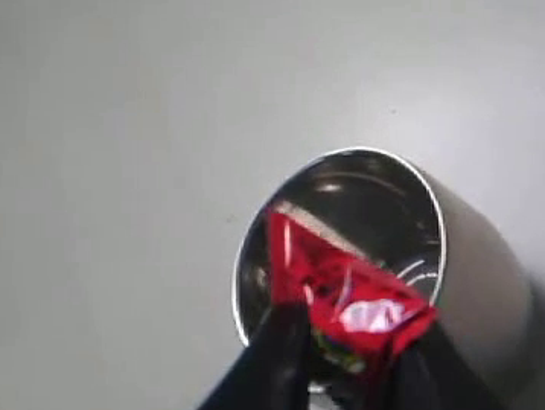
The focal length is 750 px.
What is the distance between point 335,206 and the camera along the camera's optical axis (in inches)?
8.80

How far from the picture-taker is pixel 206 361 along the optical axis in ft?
1.03

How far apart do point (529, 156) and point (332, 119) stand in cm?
9.4

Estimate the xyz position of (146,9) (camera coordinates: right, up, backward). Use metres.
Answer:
(-0.074, 0.115, -0.449)

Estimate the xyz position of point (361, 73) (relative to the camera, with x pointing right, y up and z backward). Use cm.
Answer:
(3.9, 5.8, -32.7)

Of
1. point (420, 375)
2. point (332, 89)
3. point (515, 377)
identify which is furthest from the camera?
point (332, 89)

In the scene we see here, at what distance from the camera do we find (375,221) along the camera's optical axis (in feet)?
0.74

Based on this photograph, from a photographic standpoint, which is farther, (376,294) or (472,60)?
(472,60)

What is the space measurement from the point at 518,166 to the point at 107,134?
238mm

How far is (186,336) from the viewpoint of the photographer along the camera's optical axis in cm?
32.5

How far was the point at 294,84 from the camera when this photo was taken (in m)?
0.35

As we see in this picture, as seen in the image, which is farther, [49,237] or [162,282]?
[49,237]

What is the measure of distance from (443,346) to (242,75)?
0.29 metres

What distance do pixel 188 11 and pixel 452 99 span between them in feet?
0.62

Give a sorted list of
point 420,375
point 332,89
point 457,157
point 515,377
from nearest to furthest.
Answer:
point 420,375 < point 515,377 < point 457,157 < point 332,89

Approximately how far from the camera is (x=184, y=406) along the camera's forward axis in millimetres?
311

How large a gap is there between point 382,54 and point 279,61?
0.193ft

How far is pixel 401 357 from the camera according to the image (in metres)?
0.10

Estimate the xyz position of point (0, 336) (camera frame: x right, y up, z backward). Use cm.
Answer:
(-13.4, -6.4, -39.9)

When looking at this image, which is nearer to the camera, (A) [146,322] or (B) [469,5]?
(B) [469,5]

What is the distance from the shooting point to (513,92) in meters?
0.28

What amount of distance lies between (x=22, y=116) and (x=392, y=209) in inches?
12.67

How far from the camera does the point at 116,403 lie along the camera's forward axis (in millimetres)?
333
